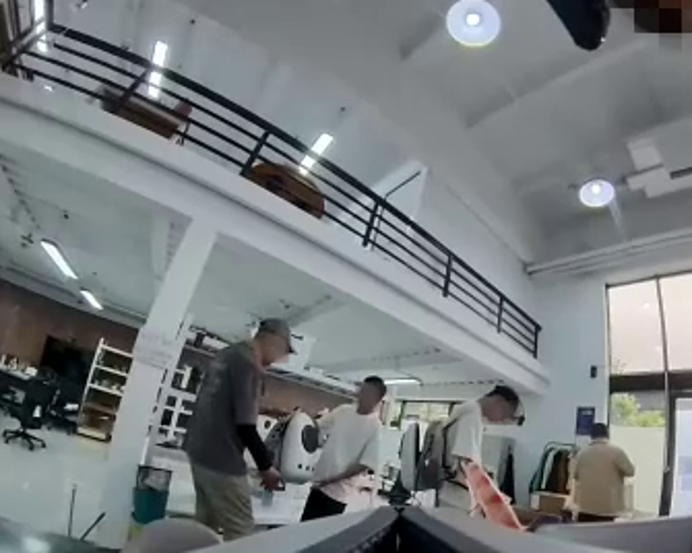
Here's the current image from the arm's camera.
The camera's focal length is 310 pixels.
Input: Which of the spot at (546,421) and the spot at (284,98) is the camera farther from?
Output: The spot at (284,98), by depth.
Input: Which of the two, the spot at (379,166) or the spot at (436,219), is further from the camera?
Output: The spot at (379,166) is farther.
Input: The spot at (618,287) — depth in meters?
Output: 4.29m from the camera.
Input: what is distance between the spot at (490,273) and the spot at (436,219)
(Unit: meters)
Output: About 1.32m, straight-line.
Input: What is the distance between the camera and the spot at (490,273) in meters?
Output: 4.73m or so.
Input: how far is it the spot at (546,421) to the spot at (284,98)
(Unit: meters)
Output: 6.68m or so.
